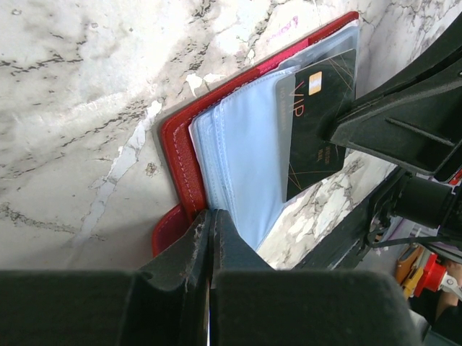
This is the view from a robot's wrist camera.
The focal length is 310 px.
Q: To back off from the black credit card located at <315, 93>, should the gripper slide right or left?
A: left
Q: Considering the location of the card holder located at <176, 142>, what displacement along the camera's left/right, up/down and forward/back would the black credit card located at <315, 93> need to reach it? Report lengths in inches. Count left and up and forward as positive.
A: 2.6, -1.3, -1.8
